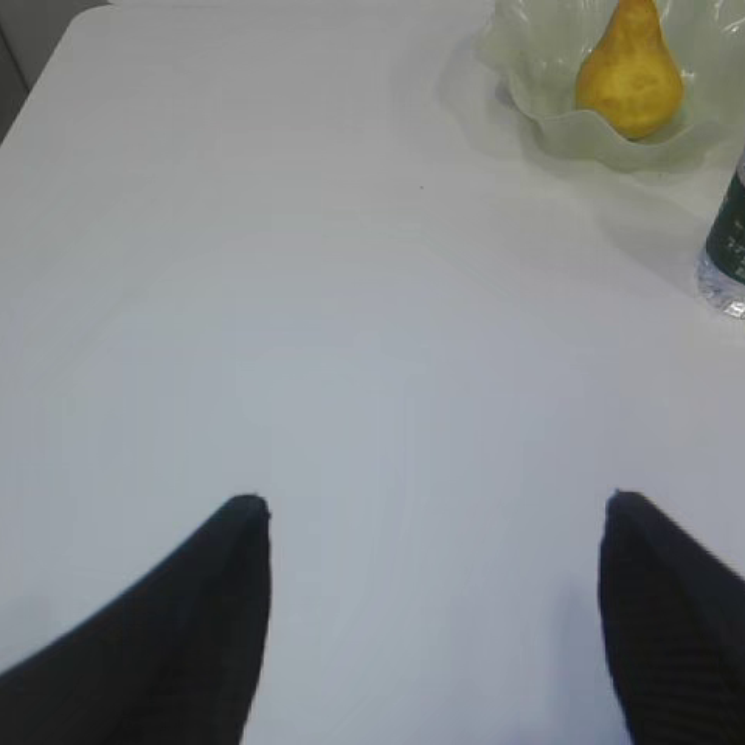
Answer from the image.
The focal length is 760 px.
**Question:** how much left or right till im lined up with the yellow pear at (x=629, y=81)
Reply in plain English.
**Answer:** The arm's lateral step to align the jaws with the yellow pear at (x=629, y=81) is 130 mm right.

**Question:** Distance the end effector must still advance to come level with the yellow pear at (x=629, y=81)? Reply in plain English.
**Answer:** Along where the gripper points, the separation between its tips and the yellow pear at (x=629, y=81) is 427 mm.

**Question:** vertical offset of the yellow pear at (x=629, y=81) from the tool axis in the gripper frame? Reply in plain English.
**Answer:** The gripper-frame vertical offset from the gripper line to the yellow pear at (x=629, y=81) comes out to 55 mm up.

